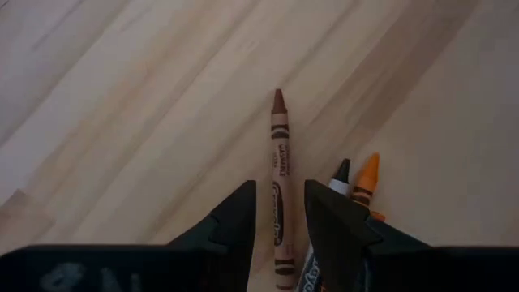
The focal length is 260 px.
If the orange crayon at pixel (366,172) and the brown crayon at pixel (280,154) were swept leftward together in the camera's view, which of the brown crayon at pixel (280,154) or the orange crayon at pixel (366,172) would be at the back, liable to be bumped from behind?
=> the orange crayon
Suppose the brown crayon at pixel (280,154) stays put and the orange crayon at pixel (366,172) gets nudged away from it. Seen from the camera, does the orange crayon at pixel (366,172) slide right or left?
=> right
